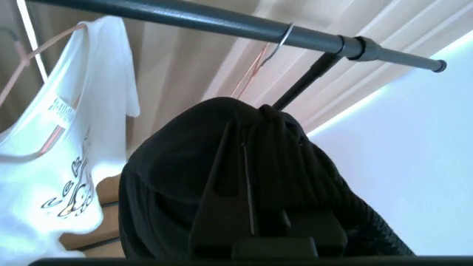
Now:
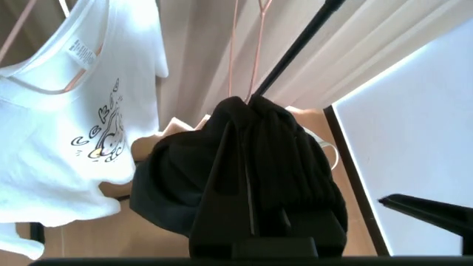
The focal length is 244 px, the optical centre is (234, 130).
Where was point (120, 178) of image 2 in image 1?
[86, 227]
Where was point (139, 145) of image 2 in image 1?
[104, 185]
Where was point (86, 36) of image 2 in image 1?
[65, 92]
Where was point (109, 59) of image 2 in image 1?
[84, 109]
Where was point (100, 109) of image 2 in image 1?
[74, 162]
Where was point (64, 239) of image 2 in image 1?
out of view
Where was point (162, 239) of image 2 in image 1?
out of view
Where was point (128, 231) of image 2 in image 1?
out of view
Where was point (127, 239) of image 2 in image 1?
out of view
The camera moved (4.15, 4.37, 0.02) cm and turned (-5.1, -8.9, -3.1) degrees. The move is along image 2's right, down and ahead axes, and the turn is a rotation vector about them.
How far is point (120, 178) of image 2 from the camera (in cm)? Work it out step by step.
Same point in image 1: (86, 227)
Lens distortion: small
Corrected for the turn = (86, 227) rotated by (5.1, 8.9, 3.1) degrees = (133, 190)
Shift in x = 133 - 120 = 13 px
Pixels from centre = 133 - 234 = -101 px
Depth = (focal length × move right - pixels from centre × move ahead) / shift = (244 × 4.15 - (-101) × 0.02) / 13 = (1012.6 - (-2.02)) / 13 = 1014.62 / 13 = 78.0 cm
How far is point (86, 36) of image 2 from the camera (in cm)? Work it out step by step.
Same point in image 1: (65, 92)
Lens distortion: small
Corrected for the turn = (65, 92) rotated by (5.1, 8.9, 3.1) degrees = (116, 66)
Shift in x = 116 - 86 = 30 px
Pixels from centre = 116 - 234 = -118 px
Depth = (focal length × move right - pixels from centre × move ahead) / shift = (244 × 4.15 - (-118) × 0.02) / 30 = (1012.6 - (-2.36)) / 30 = 1014.96 / 30 = 33.8 cm
